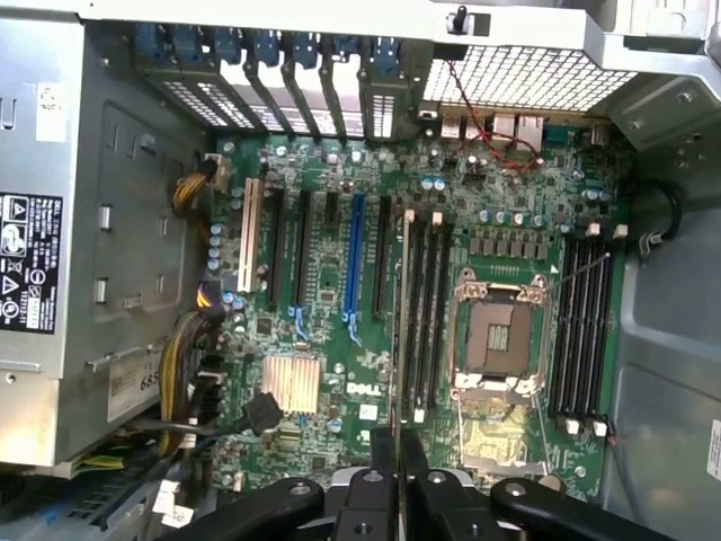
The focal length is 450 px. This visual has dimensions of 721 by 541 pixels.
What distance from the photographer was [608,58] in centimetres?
20.3

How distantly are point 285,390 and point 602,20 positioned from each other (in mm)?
381

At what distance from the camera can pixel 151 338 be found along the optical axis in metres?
0.288

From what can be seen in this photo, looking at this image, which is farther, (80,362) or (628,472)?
(628,472)

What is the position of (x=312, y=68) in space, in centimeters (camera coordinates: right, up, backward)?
(-2.5, 10.9, -23.3)

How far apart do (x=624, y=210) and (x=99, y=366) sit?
0.369 meters

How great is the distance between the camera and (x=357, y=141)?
34.5 cm

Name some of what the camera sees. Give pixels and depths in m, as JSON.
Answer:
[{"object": "perforated grille", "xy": [530, 79], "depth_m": 0.255}]

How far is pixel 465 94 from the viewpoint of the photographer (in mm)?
287

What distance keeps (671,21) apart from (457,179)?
0.531 feet

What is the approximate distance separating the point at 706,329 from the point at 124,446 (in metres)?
0.373

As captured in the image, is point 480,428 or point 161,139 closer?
point 161,139

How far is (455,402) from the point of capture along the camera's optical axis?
0.347m

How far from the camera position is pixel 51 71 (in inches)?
7.90

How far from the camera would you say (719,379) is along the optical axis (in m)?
0.241

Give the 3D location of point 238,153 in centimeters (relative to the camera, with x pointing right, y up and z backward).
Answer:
(-9.5, 9.6, -34.8)

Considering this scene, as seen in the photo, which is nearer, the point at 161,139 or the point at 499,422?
the point at 161,139

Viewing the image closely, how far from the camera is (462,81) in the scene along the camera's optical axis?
268 mm
